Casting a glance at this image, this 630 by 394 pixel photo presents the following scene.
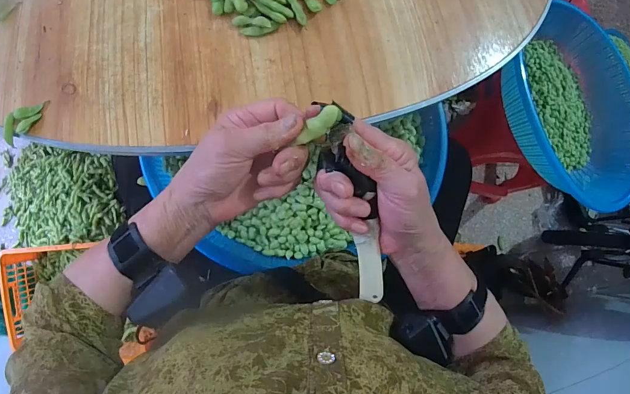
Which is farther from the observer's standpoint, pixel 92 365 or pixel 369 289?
pixel 369 289

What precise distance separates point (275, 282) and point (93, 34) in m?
0.346

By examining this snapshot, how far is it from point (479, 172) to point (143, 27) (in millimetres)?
1110

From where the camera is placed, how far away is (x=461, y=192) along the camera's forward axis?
2.158 feet

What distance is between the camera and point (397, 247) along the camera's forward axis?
1.012 ft

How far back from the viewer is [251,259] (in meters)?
0.477

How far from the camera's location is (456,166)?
0.645 metres

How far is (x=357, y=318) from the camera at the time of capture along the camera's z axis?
0.975 feet

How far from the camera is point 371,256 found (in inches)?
12.41

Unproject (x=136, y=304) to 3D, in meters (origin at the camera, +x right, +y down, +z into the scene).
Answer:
(-0.147, 0.089, 0.273)

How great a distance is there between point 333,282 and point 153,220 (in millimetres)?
217

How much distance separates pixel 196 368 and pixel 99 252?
0.466ft

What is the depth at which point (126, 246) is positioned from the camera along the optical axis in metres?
0.274

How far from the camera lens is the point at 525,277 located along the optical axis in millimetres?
1047

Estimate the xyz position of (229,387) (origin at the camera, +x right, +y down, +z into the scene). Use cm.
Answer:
(-4.9, 11.4, 19.7)

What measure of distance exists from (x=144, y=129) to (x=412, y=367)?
0.312 metres

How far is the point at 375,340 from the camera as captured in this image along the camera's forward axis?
258 millimetres

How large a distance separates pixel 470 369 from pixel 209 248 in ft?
1.132

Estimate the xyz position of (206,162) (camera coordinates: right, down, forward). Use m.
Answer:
(-0.081, -0.027, 0.271)
